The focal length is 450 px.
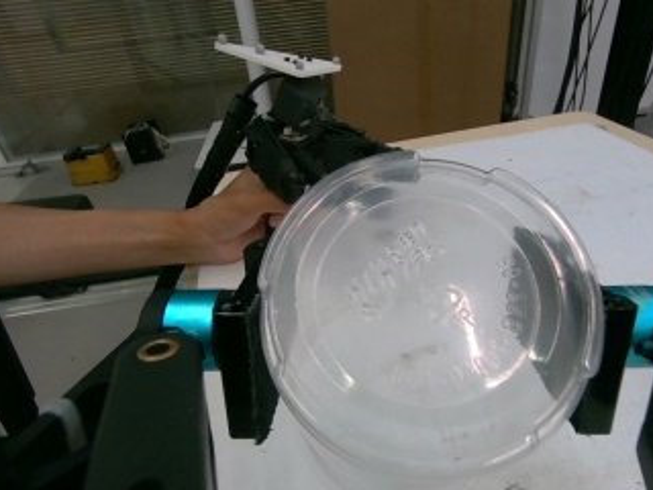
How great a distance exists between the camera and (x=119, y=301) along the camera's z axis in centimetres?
132.7

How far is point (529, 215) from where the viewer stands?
0.08m

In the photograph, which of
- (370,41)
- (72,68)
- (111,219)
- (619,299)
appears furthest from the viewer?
(72,68)

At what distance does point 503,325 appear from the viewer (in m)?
0.08

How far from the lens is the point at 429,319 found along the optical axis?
0.261ft

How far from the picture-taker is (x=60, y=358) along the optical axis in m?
1.17

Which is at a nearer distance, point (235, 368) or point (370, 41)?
point (235, 368)

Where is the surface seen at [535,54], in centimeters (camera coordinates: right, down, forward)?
(86.3, -78.7, 176.2)

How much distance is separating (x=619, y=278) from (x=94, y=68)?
2.44 meters

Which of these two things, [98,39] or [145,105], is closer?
[98,39]

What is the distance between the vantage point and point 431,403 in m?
0.08

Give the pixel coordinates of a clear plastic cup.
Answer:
[429, 323]

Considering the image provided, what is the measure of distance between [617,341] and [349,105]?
187.3cm

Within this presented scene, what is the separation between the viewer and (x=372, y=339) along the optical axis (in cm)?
8.0

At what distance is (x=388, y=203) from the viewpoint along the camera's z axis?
0.270ft

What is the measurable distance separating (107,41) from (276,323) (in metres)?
2.46

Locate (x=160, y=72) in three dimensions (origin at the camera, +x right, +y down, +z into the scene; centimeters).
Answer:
(-80.9, -84.5, 222.0)

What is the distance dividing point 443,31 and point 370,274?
6.075 ft
